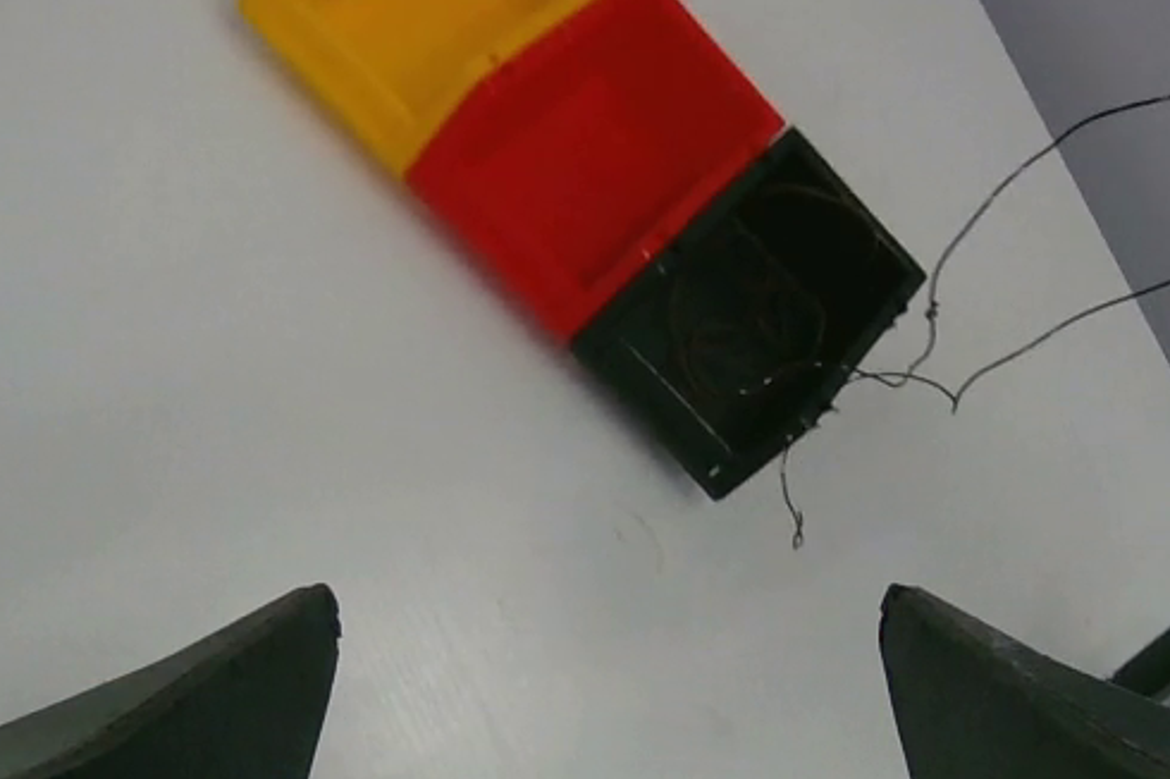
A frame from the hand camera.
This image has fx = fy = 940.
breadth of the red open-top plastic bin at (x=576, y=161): 4.7 in
